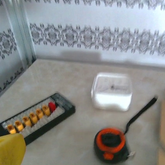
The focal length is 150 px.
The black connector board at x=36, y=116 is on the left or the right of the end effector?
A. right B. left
B
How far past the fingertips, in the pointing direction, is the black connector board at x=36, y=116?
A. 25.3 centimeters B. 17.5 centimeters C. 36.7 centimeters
B
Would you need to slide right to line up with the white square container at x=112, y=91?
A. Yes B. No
A
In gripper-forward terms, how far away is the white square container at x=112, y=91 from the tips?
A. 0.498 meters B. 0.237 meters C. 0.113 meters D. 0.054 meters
B
